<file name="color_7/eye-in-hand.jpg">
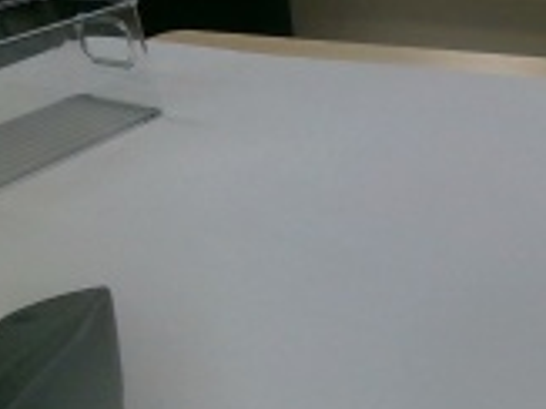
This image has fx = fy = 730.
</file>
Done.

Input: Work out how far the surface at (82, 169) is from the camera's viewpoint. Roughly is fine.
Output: About 439 mm.
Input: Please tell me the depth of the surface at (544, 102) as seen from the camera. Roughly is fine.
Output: About 416 mm.
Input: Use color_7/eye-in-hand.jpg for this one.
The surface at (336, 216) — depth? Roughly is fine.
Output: About 337 mm.
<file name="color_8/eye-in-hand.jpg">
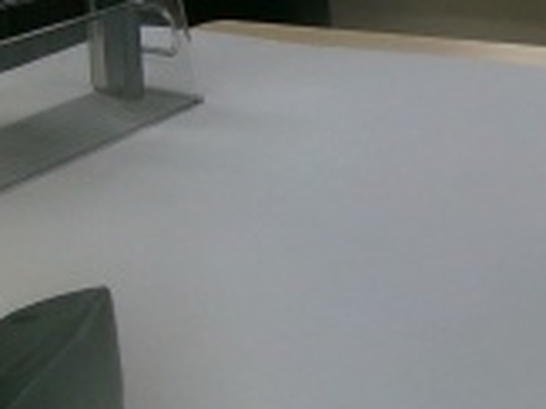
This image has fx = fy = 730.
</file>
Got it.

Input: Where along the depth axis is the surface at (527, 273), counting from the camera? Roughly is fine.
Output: About 264 mm.
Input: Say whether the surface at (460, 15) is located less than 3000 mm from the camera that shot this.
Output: Yep.
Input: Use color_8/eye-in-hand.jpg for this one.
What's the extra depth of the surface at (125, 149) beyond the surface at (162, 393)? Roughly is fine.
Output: About 204 mm.
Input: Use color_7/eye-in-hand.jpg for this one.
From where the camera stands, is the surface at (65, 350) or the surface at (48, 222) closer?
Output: The surface at (65, 350).
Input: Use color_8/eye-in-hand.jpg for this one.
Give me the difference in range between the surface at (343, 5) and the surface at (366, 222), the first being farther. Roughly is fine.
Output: About 1484 mm.
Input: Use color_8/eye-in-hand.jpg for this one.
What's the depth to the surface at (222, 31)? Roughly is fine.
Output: About 714 mm.
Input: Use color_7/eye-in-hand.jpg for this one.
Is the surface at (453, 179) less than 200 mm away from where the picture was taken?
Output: Nope.
